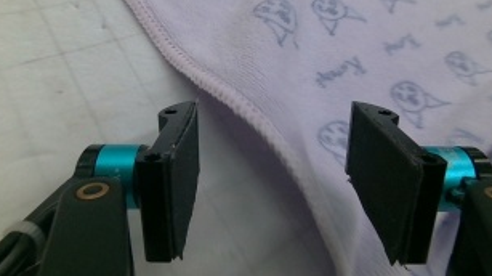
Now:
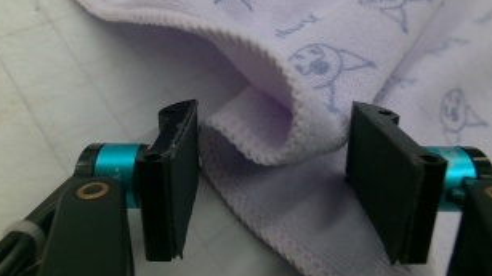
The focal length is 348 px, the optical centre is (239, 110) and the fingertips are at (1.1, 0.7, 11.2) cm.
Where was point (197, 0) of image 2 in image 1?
[249, 32]
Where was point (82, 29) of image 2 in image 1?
[144, 50]
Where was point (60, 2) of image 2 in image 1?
[125, 21]
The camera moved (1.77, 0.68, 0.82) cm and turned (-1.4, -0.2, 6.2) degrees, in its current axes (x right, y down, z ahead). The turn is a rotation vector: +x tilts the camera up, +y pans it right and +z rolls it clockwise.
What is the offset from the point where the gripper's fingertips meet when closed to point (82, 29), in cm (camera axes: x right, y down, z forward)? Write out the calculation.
Match in image 1: (144, 50)
Lens distortion: small
Corrected for the turn = (144, 50) rotated by (1.4, 0.2, -6.2) degrees = (139, 52)
Disparity in x = 139 − 82 = 57 px
Pixels from centre = 139 − 239 = -100 px
Depth = (focal length × move right − pixels from centre × move ahead) / disparity = (348 × 1.77 − (-100) × 0.82) / 57 = (615.96 − (-82)) / 57 = 697.96 / 57 = 12.2 cm
Right of the camera = (x − centre x) × depth / focal length = (82 − 239) × 12.2 / 348 = -5.5 cm
Down from the camera = (y − centre y) × depth / focal length = (29 − 110) × 12.2 / 348 = -2.8 cm
From the fingertips = (right, down, depth) − fingertips = (-5.5, -2.8, 12.2) − (1.1, 0.7, 11.2) = (-6.6, -3.5, 1.0) cm
Between the fingers? no
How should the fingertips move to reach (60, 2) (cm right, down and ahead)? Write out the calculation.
Match in image 1: (125, 21)
Lens distortion: small
Corrected for the turn = (125, 21) rotated by (1.4, 0.2, -6.2) degrees = (116, 25)
Disparity in x = 116 − 60 = 56 px
Pixels from centre = 116 − 239 = -123 px
Depth = (focal length × move right − pixels from centre × move ahead) / disparity = (348 × 1.77 − (-123) × 0.82) / 56 = (615.96 − (-100.86)) / 56 = 716.82 / 56 = 12.8 cm
Right of the camera = (x − centre x) × depth / focal length = (60 − 239) × 12.8 / 348 = -6.6 cm
Down from the camera = (y − centre y) × depth / focal length = (2 − 110) × 12.8 / 348 = -4.0 cm
From the fingertips = (right, down, depth) − fingertips = (-6.6, -4.0, 12.8) − (1.1, 0.7, 11.2) = (-7.7, -4.7, 1.6) cm
Between the fingers? no
